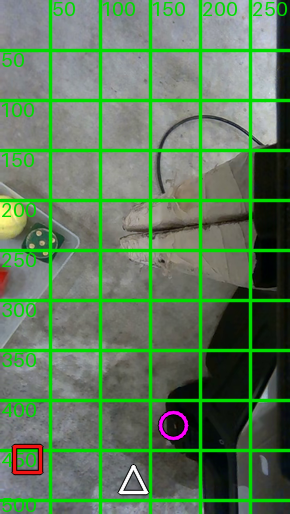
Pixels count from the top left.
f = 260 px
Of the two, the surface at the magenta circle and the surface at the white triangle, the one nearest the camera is the surface at the magenta circle.
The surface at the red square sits 44.8 cm from the camera.
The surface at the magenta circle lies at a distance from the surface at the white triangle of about 18.2 cm.
